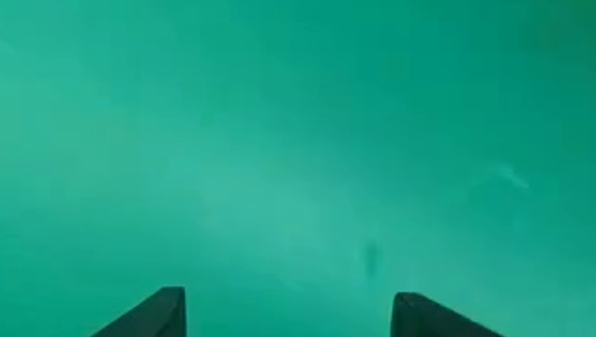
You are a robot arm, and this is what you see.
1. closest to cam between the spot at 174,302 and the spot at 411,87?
spot at 174,302
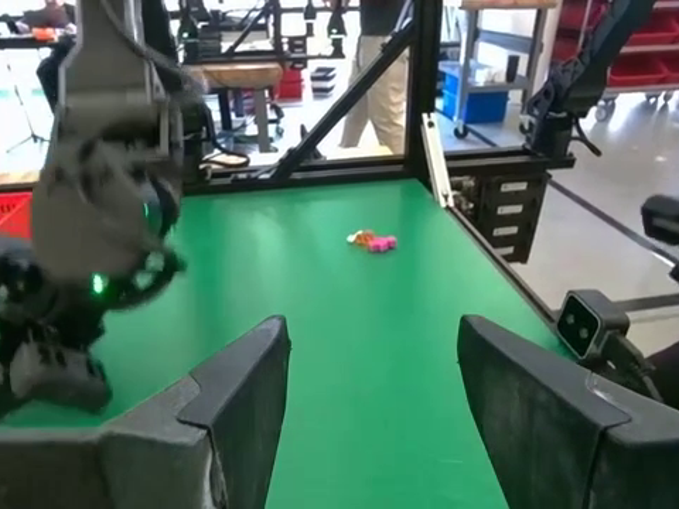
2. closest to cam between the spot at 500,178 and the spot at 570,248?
spot at 500,178
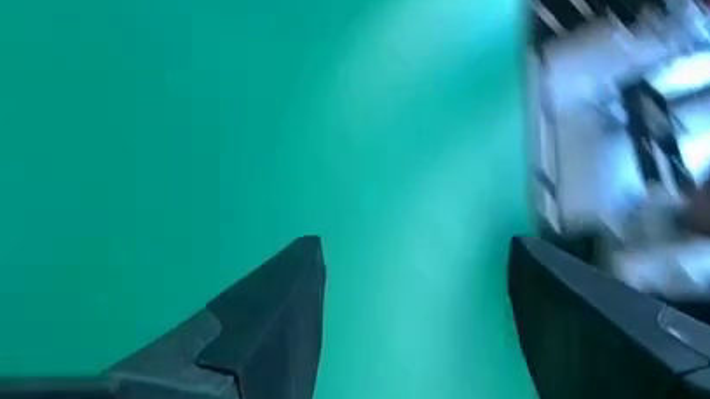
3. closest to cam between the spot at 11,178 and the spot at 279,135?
spot at 11,178
